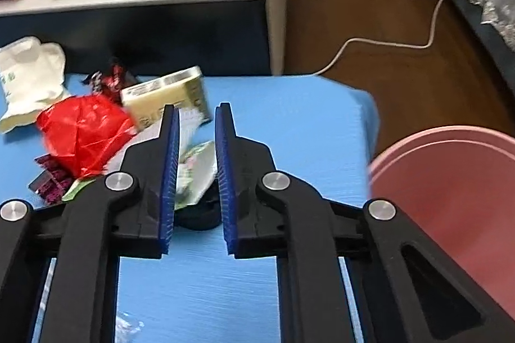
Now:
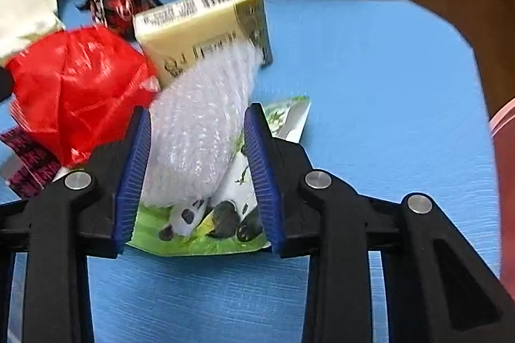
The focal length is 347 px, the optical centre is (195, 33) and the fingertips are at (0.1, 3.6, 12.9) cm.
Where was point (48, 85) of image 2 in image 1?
[68, 129]
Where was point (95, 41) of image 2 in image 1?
[97, 104]
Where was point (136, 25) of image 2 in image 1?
[122, 95]
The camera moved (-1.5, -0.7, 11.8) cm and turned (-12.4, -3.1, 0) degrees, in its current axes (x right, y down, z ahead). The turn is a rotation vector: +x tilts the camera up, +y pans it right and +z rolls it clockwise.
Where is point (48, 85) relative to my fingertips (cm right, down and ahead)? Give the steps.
In image 1: (68, 129)
Lens distortion: too large to triangulate
Depth by eye: about 16.5 cm
Right of the camera: about -7.5 cm
Down from the camera: about 2.7 cm
From the fingertips = (right, down, depth) - fingertips = (-7.5, 2.7, 16.5) - (0.1, 3.6, 12.9) = (-7.6, -0.9, 3.6) cm
Between the fingers? no
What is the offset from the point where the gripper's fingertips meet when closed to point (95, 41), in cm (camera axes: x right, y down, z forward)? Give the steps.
In image 1: (97, 104)
Lens distortion: too large to triangulate
Depth by eye: about 18.5 cm
Right of the camera: about -5.5 cm
Down from the camera: about 0.4 cm
From the fingertips = (right, down, depth) - fingertips = (-5.5, 0.4, 18.5) - (0.1, 3.6, 12.9) = (-5.6, -3.2, 5.6) cm
Between the fingers? no
